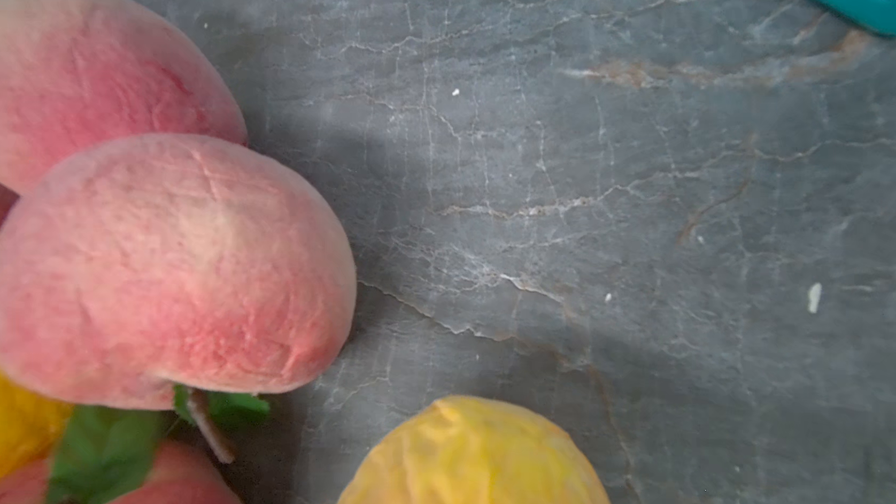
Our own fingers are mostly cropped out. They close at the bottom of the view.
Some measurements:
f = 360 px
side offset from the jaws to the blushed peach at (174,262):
Left: 65 mm.
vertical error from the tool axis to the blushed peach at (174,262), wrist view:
Up: 61 mm.
